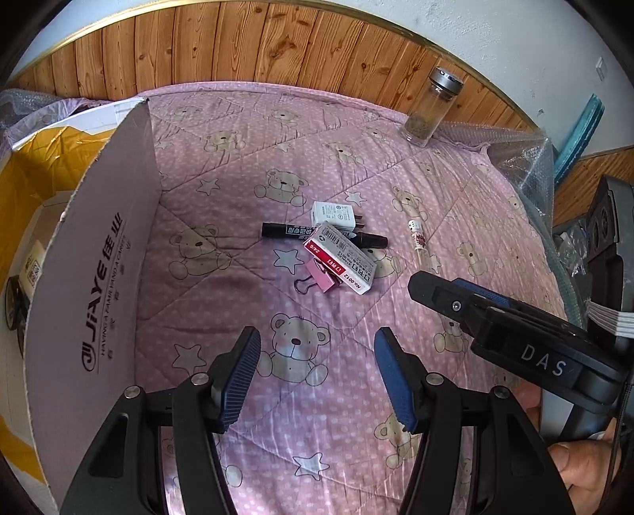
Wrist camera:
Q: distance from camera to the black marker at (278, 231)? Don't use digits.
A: Twenty-three centimetres.
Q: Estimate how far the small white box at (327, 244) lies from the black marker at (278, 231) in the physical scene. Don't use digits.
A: Five centimetres.
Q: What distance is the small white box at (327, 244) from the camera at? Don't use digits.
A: Twenty-one centimetres.
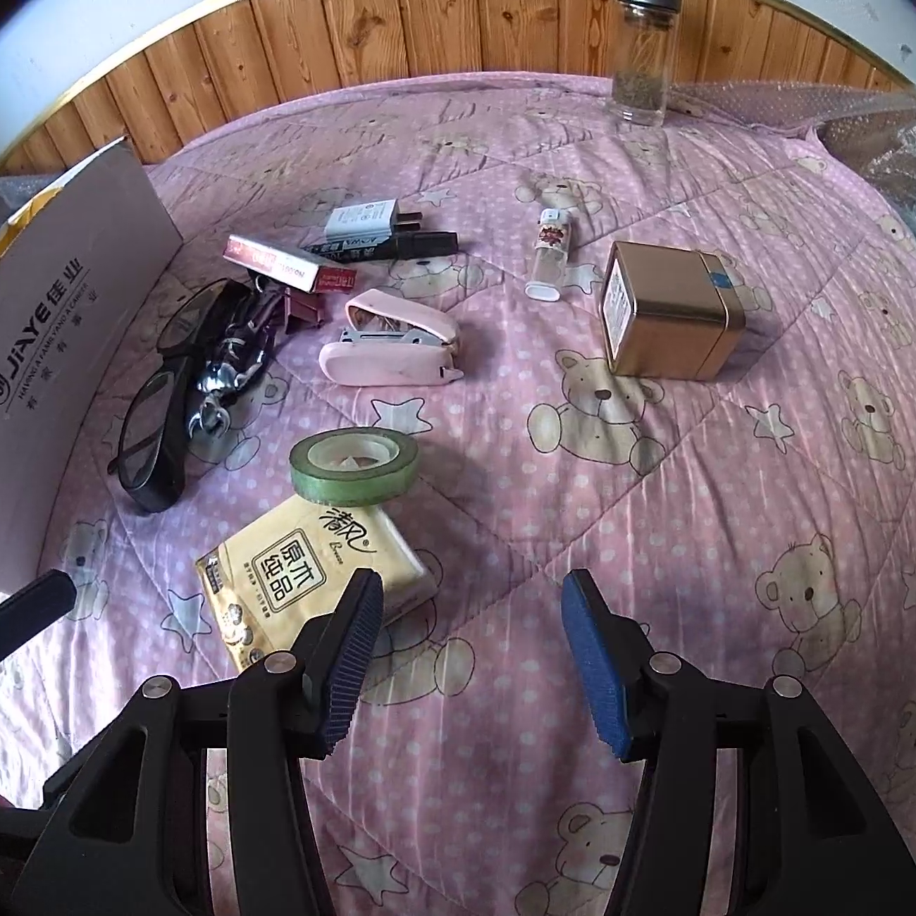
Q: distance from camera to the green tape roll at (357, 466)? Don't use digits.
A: Fifteen centimetres.
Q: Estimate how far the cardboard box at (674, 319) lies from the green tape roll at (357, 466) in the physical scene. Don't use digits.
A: Thirteen centimetres.
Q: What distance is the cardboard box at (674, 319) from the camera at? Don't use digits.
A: Fifteen centimetres.
